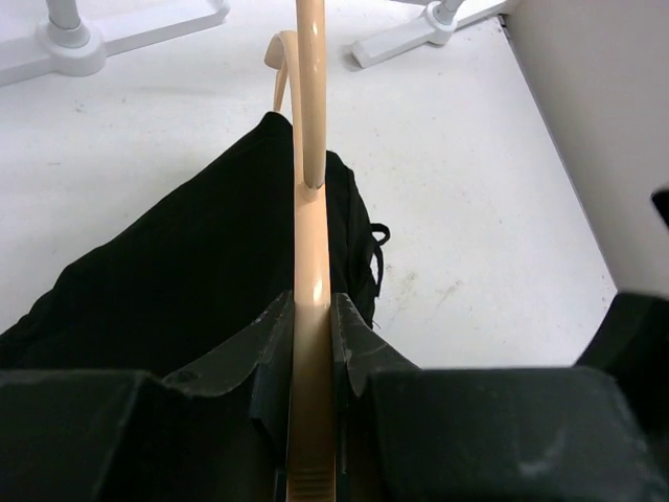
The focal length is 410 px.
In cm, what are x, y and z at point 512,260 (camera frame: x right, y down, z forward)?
(23.7, 0.5, 55.0)

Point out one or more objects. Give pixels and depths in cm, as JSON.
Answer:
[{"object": "desk", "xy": [471, 209], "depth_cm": 55.3}]

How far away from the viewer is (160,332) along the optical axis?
0.298m

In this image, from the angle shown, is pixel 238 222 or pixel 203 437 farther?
pixel 238 222

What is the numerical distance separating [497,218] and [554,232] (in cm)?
10.6

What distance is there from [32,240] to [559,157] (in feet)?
2.363

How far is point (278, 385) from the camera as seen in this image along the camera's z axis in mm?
87

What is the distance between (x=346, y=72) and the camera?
0.551 metres

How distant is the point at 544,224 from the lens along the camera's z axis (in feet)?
1.957

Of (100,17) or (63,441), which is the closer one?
(63,441)

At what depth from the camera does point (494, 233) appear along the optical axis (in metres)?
0.554

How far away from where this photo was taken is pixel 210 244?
31.8 cm

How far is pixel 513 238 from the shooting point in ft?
1.851

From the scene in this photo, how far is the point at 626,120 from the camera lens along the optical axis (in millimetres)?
611

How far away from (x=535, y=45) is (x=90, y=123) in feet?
2.395

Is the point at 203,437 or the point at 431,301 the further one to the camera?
the point at 431,301

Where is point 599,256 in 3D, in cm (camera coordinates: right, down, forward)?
(40.1, 0.0, 62.0)

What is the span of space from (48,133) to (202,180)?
18.1cm
